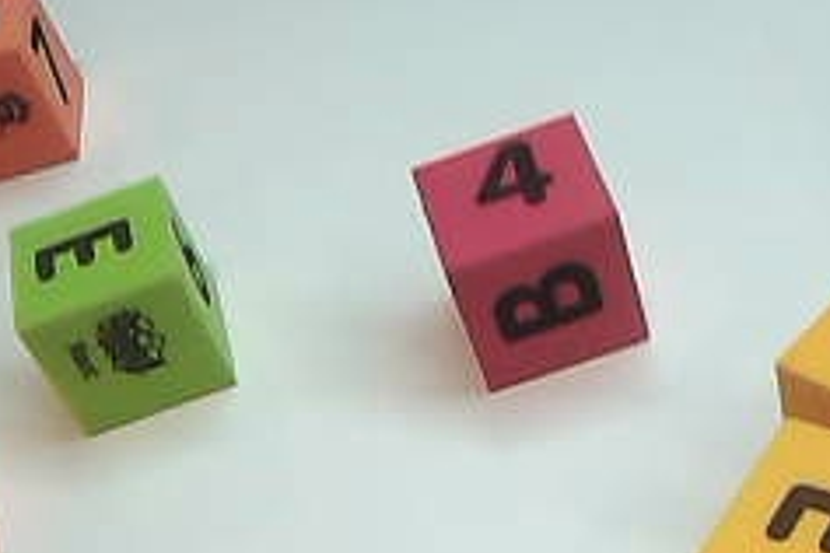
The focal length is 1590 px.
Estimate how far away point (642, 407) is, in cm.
45.3
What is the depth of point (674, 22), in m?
0.568
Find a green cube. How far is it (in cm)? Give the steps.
Position in the image: (117, 302)
Endpoints: (80, 208), (154, 412)
Span in the image = sqrt((154 - 80)^2 + (412 - 208)^2) = 217 px
Physical span: about 6.7 cm
Distance from the camera = focal length * physical span / span in the image = 1590 * 6.7 / 217 = 49.1 cm
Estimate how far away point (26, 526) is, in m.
0.485
